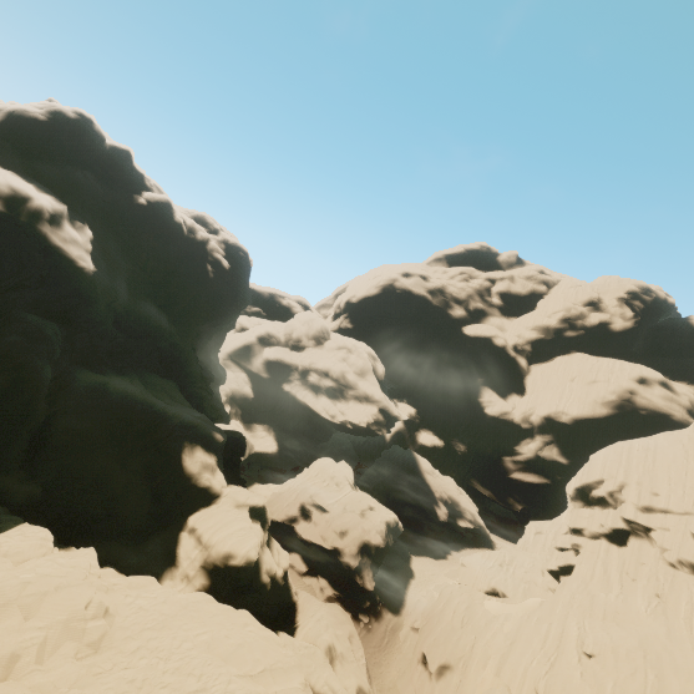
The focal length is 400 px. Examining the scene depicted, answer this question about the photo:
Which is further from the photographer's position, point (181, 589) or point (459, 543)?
point (459, 543)

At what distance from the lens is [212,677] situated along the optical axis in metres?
18.9

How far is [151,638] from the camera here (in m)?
19.3

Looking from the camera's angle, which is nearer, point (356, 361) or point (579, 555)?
point (579, 555)

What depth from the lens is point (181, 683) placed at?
709 inches

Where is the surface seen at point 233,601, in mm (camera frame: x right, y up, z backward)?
(-8250, -18277, -29546)

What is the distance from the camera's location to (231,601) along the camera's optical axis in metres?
29.3

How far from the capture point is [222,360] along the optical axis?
7570 cm

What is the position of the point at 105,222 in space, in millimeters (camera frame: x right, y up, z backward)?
(-24325, 12552, -39065)

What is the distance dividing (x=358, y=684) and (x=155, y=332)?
35.3 m

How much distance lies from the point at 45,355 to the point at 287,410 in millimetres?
50134

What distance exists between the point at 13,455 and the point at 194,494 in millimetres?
12688

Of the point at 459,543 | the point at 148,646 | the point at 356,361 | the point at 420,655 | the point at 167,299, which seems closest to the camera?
the point at 148,646

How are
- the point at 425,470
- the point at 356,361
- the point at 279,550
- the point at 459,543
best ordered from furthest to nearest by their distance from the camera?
the point at 356,361 → the point at 425,470 → the point at 459,543 → the point at 279,550

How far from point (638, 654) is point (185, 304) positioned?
50913 mm

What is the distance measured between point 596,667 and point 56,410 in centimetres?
4356

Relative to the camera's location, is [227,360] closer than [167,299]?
No

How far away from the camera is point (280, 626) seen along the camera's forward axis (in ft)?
119

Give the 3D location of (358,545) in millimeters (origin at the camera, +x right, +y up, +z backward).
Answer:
(1177, -22512, -46669)

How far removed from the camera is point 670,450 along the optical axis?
151 feet

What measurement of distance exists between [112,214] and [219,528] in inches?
1283

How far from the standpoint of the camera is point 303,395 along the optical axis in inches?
2874

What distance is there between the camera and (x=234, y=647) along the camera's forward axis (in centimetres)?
2140
